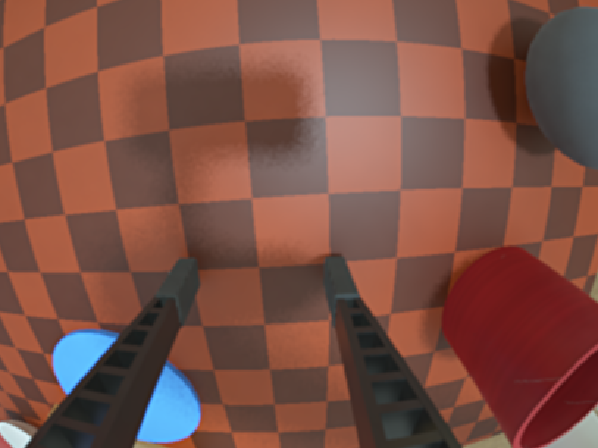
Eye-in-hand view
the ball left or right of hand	right
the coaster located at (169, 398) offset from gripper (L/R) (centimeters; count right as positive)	-5.5
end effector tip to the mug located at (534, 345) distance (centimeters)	11.1
